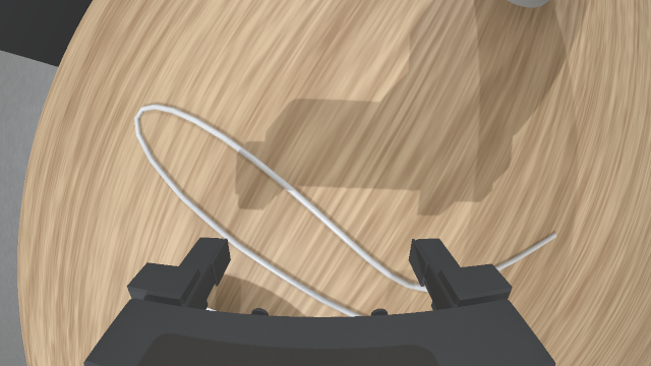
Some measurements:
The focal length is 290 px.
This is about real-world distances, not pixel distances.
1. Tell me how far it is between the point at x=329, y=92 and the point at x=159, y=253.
146mm
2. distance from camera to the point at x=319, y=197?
155mm
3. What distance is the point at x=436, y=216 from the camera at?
155mm
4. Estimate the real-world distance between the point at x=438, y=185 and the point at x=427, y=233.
28mm
